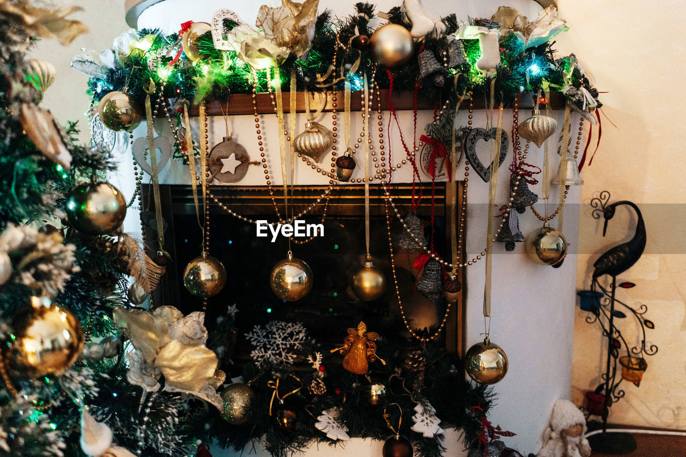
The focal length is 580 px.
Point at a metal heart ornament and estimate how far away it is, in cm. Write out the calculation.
Location: (472, 149)
Edge pixels: (481, 178), (487, 130)
Size in the image = sqrt((487 - 481)^2 + (178 - 130)^2) = 48 px
True size ≈ 7.7 cm
Depth = focal length * true size / size in the image = 580 * 7.7 / 48 = 93.0 cm
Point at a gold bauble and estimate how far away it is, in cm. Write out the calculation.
Location: (43, 340)
Edge pixels: (12, 373), (70, 312)
Size in the image = sqrt((70 - 12)^2 + (373 - 312)^2) = 84 px
True size ≈ 8.5 cm
Depth = focal length * true size / size in the image = 580 * 8.5 / 84 = 58.7 cm
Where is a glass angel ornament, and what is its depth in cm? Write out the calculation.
Location: (359, 350)
Edge pixels: (355, 373), (364, 322)
Size in the image = sqrt((364 - 355)^2 + (373 - 322)^2) = 52 px
True size ≈ 9.0 cm
Depth = focal length * true size / size in the image = 580 * 9.0 / 52 = 100.4 cm
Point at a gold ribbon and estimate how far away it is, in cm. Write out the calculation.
Location: (490, 216)
Edge pixels: (485, 335), (494, 78)
Size in the image = sqrt((494 - 485)^2 + (335 - 78)^2) = 257 px
True size ≈ 42.6 cm
Depth = focal length * true size / size in the image = 580 * 42.6 / 257 = 96.1 cm
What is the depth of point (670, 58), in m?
1.163
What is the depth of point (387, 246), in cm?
108.0
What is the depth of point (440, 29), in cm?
90.4
